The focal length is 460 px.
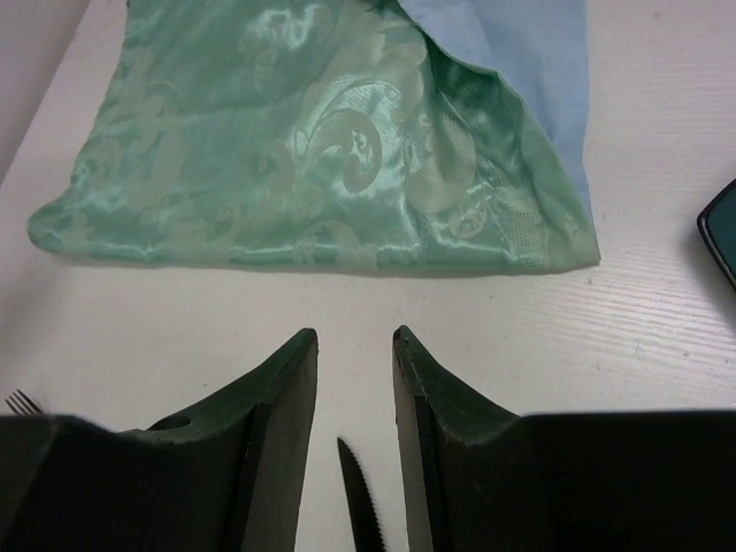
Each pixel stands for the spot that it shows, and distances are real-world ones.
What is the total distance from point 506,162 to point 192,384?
296 mm

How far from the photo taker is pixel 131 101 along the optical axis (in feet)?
1.736

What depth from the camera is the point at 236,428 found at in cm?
7.1

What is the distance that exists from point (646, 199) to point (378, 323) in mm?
184

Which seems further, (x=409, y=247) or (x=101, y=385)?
(x=101, y=385)

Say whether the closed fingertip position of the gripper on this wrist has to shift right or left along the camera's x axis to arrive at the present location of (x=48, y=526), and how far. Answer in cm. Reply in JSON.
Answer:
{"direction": "left", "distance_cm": 1.7}

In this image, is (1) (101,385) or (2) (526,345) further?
(1) (101,385)

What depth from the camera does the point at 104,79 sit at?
58.0 centimetres

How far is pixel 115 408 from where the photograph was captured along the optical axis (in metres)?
0.400

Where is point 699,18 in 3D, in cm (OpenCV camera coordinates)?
(21.2, -16.8, 29.0)

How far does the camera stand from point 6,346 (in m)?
0.494

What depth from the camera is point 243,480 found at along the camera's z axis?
62 mm

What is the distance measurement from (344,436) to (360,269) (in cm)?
11.8

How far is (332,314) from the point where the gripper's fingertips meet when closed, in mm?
188

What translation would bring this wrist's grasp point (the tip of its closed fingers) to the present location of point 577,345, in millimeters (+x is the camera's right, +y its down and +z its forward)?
(124, 19, 111)

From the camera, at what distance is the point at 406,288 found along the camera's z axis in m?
0.318

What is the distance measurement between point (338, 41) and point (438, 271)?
24.0cm

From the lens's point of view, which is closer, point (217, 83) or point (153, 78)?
point (217, 83)

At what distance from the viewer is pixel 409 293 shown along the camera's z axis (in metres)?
0.315

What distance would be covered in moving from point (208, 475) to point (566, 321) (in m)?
0.255

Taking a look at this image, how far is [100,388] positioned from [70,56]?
503 mm

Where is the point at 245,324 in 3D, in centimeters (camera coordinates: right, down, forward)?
(-10.0, 3.6, 36.3)

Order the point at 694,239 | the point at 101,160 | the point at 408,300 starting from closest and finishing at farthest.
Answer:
1. the point at 694,239
2. the point at 408,300
3. the point at 101,160

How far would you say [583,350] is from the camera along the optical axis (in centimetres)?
25.8

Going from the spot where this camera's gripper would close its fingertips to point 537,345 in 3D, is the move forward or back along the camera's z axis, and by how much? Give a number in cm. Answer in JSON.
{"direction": "forward", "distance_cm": 11.9}

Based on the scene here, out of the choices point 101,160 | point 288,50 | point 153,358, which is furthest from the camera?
point 101,160

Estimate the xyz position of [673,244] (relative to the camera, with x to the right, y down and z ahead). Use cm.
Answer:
(17.3, -2.0, 25.6)
